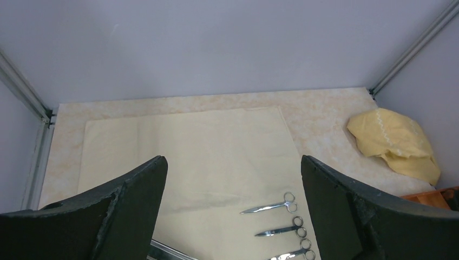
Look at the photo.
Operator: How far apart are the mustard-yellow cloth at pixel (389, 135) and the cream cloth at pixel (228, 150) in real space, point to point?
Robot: 530 millimeters
